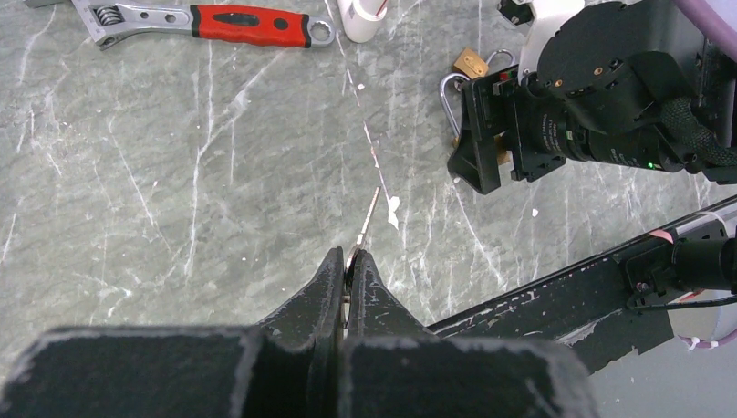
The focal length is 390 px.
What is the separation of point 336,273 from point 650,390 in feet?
1.761

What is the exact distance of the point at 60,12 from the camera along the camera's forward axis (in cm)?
33.3

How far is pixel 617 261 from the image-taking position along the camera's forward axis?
483 mm

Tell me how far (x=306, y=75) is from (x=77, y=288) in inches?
10.73

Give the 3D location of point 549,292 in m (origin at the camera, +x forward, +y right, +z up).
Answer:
(0.445, 0.206, -0.095)

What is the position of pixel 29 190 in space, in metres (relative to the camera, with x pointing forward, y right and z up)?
(0.308, -0.267, 0.015)

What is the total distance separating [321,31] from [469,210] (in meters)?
0.243

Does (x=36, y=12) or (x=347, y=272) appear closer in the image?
(x=347, y=272)

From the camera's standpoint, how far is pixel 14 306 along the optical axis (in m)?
0.295

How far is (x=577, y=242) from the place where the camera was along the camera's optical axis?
0.469 m

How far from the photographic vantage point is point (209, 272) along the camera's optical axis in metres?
0.340

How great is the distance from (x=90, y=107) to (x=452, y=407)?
398 mm

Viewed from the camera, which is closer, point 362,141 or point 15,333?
point 15,333

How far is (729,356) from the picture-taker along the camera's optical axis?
20.40 inches

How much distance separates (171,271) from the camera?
13.03 inches

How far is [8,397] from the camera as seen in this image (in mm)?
31

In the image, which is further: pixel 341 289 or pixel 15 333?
pixel 15 333
